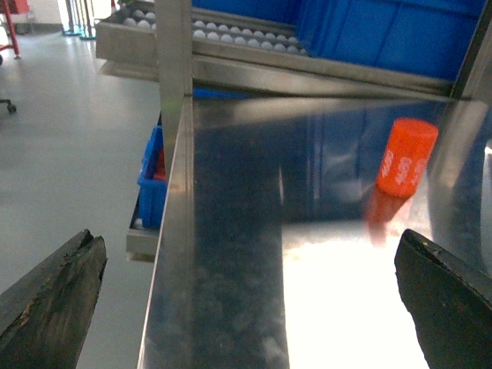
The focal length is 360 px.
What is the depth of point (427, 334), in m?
0.087
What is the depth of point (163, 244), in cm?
34.9
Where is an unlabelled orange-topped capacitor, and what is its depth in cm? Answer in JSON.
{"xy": [413, 139], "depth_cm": 39.2}
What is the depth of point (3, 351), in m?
0.060
